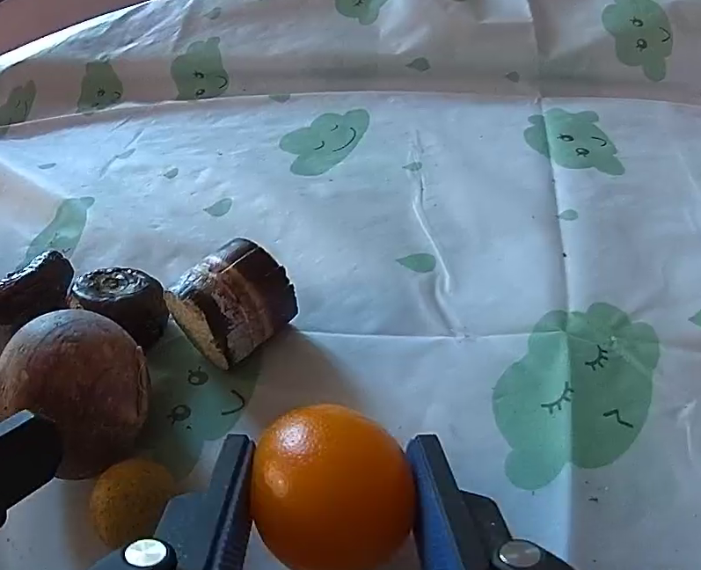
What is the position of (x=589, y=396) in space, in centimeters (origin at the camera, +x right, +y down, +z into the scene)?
(6.7, 3.0, 13.9)

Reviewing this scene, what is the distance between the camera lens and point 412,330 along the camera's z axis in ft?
0.558

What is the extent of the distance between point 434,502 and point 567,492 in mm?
51

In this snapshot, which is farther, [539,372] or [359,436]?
[539,372]

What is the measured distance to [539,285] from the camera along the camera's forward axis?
0.174m

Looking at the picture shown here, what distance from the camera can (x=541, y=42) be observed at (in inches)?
11.02

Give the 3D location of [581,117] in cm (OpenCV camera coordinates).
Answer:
(12.2, -8.9, 25.6)

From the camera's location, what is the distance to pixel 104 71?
0.363 m

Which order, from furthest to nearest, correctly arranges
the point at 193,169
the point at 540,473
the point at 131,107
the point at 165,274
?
1. the point at 131,107
2. the point at 193,169
3. the point at 165,274
4. the point at 540,473

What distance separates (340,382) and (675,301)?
0.116m

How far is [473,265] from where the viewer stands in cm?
18.7

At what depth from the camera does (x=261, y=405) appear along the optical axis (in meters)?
0.159

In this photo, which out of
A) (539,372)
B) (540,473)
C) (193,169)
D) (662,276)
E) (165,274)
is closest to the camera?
(540,473)

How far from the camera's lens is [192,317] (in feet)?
0.510

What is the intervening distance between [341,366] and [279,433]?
5.8 centimetres

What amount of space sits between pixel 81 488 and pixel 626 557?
0.155 meters

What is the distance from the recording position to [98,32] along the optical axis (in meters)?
0.373

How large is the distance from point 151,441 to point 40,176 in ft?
0.768

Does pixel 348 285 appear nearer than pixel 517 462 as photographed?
No

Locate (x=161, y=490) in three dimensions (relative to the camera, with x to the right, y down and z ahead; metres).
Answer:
(-0.048, 0.052, 0.123)

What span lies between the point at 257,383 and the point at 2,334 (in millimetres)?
130

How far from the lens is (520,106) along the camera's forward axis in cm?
27.2

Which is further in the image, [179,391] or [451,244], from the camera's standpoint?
[451,244]
